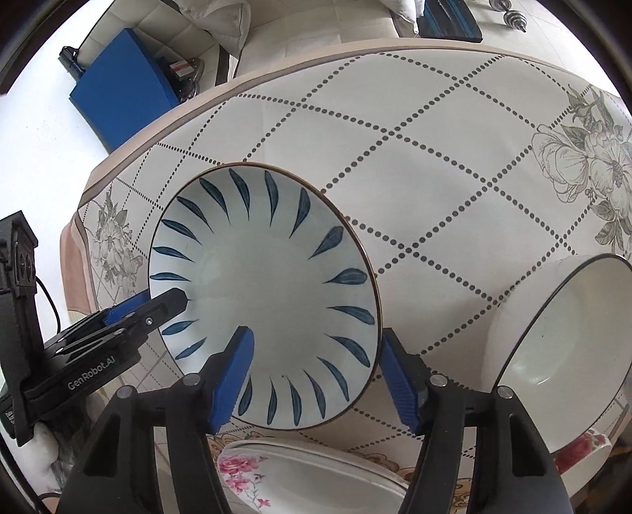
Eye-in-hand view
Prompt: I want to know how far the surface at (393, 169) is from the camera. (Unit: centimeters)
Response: 12 cm.

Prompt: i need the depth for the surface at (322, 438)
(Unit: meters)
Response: 0.17 m.

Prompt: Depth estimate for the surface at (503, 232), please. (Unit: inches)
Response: 4 in.

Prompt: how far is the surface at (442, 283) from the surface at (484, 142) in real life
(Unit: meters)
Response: 0.09 m.

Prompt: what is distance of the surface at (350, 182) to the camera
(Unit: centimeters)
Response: 13 cm.

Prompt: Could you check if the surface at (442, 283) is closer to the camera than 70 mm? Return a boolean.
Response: False

